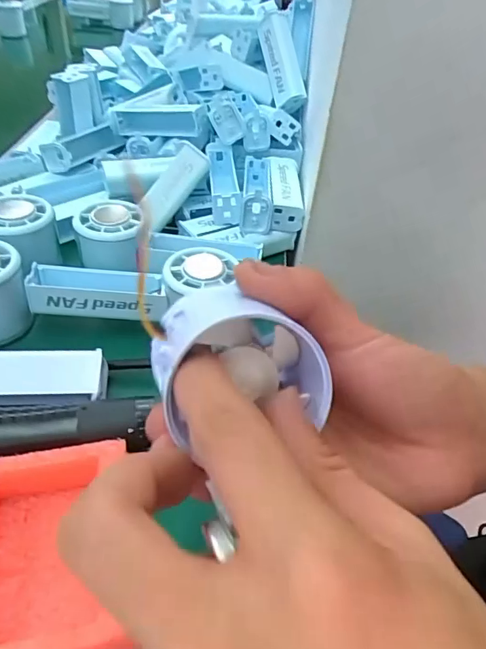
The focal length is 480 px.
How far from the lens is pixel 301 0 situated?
589 millimetres

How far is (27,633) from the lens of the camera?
20.6 cm

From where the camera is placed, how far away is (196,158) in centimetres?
45.2

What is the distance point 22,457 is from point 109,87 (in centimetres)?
61.9

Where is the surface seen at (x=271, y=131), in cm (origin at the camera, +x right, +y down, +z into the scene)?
(3.0, -20.5, 51.0)

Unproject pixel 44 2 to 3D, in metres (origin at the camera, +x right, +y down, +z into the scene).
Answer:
(-0.668, -1.083, 1.614)

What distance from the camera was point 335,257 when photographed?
438 mm

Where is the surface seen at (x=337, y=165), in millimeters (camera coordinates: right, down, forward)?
(74, -125, 376)

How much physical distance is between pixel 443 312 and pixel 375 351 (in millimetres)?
354

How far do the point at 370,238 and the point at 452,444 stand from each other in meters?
0.28

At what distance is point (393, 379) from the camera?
16.7 cm

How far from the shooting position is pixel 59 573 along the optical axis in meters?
0.23

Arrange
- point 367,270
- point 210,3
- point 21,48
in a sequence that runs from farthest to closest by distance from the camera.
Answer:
point 21,48
point 210,3
point 367,270

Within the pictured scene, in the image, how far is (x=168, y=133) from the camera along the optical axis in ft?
1.68

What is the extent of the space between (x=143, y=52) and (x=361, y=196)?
505 millimetres

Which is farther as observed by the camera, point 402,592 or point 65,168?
point 65,168

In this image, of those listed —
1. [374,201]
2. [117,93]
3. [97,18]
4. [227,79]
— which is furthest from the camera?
[97,18]

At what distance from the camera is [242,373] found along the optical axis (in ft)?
0.49

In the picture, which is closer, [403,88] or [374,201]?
[403,88]

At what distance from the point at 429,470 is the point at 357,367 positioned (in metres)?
0.05

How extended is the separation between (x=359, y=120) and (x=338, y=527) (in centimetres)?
33.4

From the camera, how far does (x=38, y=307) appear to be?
346 millimetres

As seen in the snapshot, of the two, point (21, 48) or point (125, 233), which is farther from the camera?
point (21, 48)
